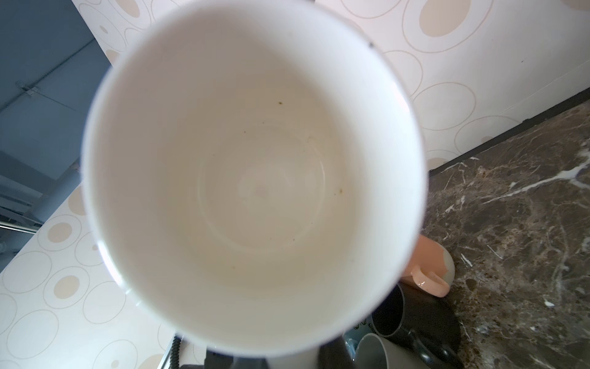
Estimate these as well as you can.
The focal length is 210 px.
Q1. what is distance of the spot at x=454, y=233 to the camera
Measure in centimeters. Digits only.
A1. 37.0

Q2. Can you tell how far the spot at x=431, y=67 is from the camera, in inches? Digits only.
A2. 13.7

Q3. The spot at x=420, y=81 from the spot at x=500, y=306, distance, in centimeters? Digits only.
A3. 34.0

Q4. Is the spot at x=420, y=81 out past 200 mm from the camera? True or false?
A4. true

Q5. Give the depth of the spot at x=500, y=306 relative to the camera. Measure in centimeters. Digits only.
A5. 26.7

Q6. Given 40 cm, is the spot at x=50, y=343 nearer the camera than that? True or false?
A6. false

